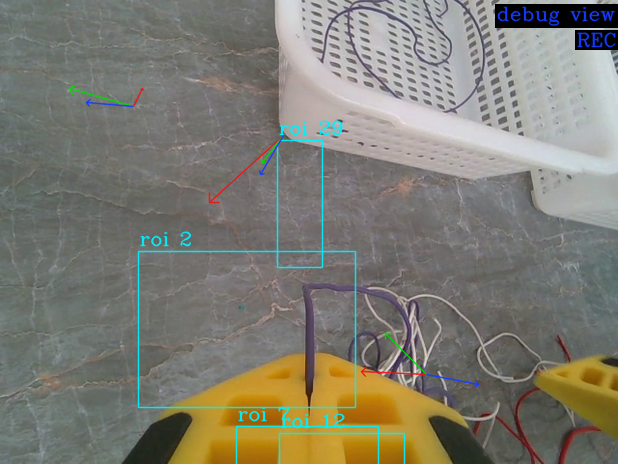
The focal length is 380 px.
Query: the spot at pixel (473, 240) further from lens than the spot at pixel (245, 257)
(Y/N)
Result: Y
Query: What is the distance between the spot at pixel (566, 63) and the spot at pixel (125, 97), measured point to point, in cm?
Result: 33.4 centimetres
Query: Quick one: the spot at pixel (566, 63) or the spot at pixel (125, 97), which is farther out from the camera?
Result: the spot at pixel (566, 63)
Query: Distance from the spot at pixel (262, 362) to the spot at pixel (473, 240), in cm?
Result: 21.2 centimetres
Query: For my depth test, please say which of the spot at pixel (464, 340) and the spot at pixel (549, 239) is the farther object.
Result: the spot at pixel (549, 239)
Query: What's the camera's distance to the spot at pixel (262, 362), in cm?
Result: 22.9 centimetres
